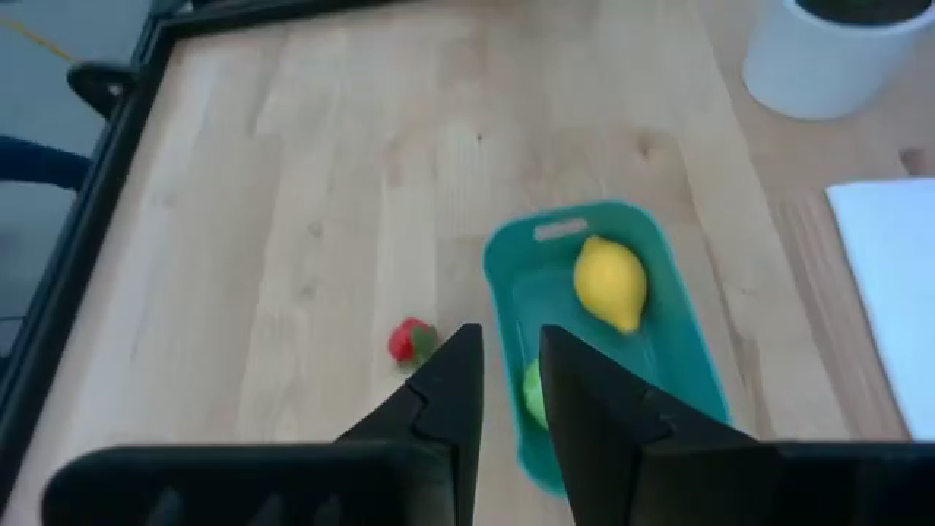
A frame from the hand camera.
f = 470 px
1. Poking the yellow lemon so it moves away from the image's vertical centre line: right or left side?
left
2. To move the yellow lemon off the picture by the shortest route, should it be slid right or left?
right
